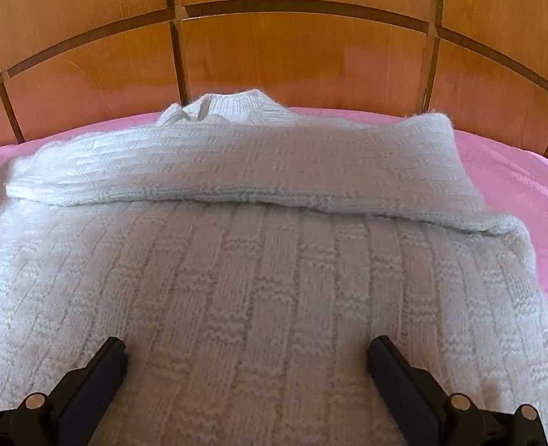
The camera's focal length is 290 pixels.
So how far away from us is the wooden headboard @ (294, 58) in this picture? Answer in a sentence.
=> The wooden headboard @ (294, 58) sits about 35.8 centimeters away.
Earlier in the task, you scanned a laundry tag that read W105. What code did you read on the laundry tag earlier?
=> The laundry tag read W105.
Which of the point at (101, 154) and the point at (160, 39) is at the front, depth-wise? Answer in a sentence.
=> The point at (101, 154) is closest.
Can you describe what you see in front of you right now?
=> I see a light grey, ribbed knit garment, partly folded over at the top, lying on a pink surface in front of an orange-brown panelled backing, with my two dark gripper fingers at the bottom of the view.
